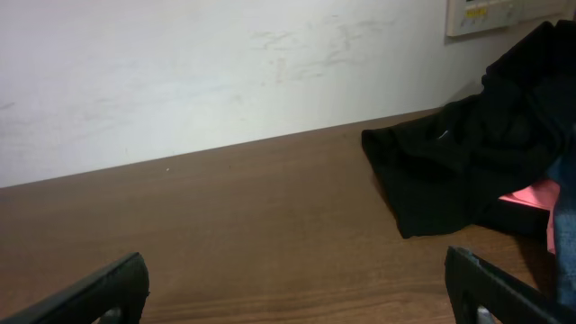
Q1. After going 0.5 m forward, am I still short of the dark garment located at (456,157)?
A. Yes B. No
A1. B. No

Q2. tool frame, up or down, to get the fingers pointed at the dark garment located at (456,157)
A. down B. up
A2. A. down

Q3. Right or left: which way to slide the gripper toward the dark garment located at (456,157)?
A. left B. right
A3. B. right

